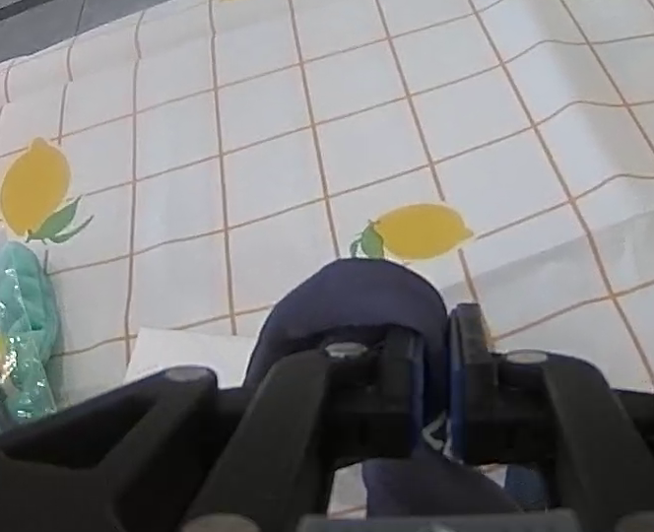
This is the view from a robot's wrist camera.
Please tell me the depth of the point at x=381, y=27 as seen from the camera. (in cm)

Estimated at 38.3 cm.

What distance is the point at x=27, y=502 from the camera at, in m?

Estimated at 0.065 m.

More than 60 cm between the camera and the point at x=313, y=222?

no

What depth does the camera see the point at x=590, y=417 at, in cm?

Looks like 7.8 cm.

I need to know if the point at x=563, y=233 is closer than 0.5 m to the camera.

yes

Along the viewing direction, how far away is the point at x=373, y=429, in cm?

It's roughly 9.5 cm from the lens.

